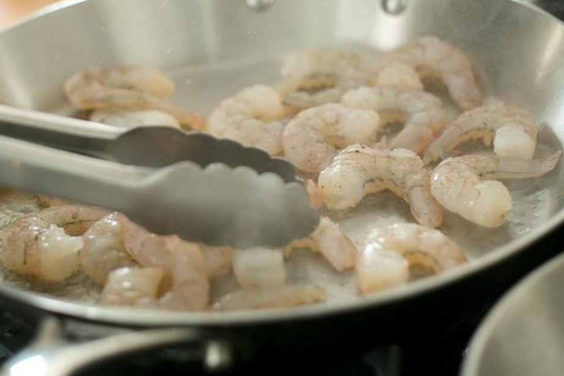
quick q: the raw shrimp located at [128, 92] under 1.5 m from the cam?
yes
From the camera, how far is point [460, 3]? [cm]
Somewhere near 80.2 cm.
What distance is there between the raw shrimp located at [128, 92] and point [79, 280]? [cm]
About 13.2 cm, straight-line.
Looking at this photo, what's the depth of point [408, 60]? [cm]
Close to 79.1 cm.
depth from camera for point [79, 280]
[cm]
Approximately 68.2 cm.
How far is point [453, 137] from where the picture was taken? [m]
I'd estimate 0.740 m.
